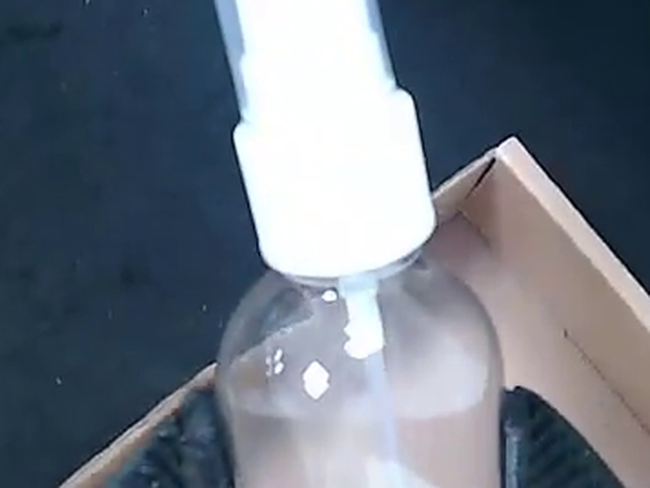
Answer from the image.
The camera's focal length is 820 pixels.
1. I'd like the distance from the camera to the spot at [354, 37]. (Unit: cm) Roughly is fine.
10
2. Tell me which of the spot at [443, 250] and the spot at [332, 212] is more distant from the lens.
spot at [443, 250]
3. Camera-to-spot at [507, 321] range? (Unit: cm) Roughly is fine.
25
